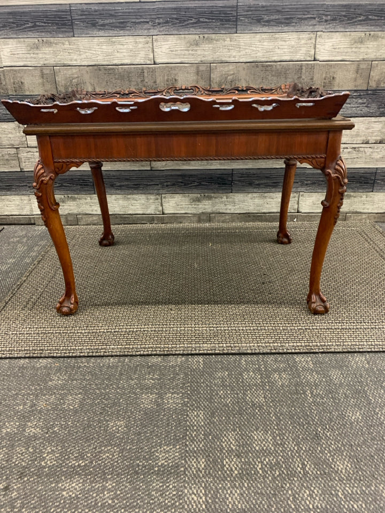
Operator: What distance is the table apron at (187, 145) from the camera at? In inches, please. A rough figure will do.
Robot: 40in.
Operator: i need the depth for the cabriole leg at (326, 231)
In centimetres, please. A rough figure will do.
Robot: 110cm.
